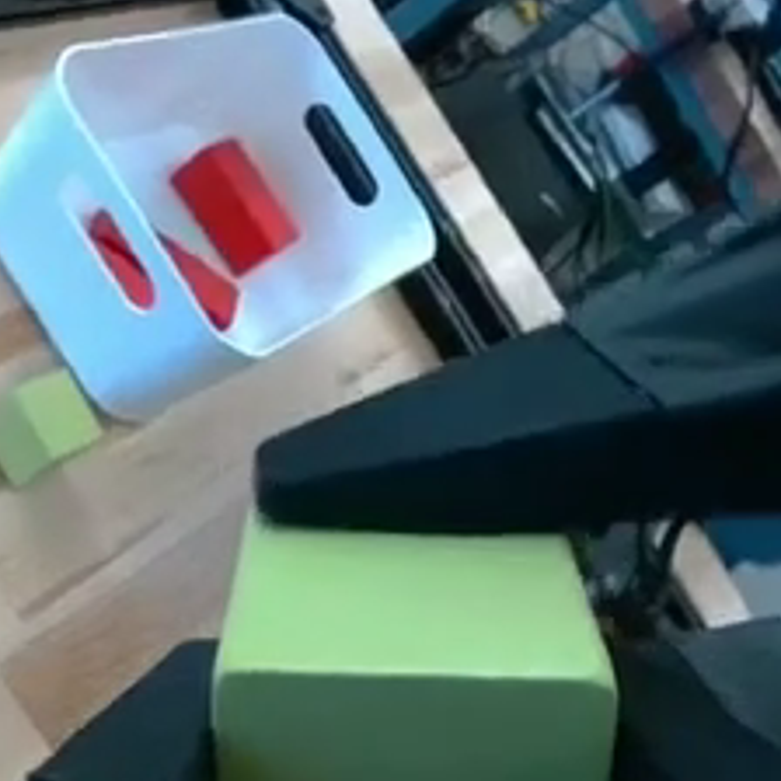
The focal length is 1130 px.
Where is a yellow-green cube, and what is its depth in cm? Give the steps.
Location: (413, 706)
Opposite edges: (214, 736), (607, 763)
Size in the image = sqrt((607 - 214)^2 + (763 - 736)^2) = 394 px
Real size ≈ 2.9 cm
Distance from the camera = focal length * real size / size in the image = 1130 * 2.9 / 394 = 8.3 cm
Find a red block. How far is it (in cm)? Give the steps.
Location: (245, 217)
Opposite edges: (199, 152), (269, 256)
Size in the image = sqrt((269 - 199)^2 + (256 - 152)^2) = 125 px
Real size ≈ 5.9 cm
Distance from the camera = focal length * real size / size in the image = 1130 * 5.9 / 125 = 53.3 cm
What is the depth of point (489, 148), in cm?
222.5
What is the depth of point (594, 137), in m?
2.60
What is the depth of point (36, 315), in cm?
46.2
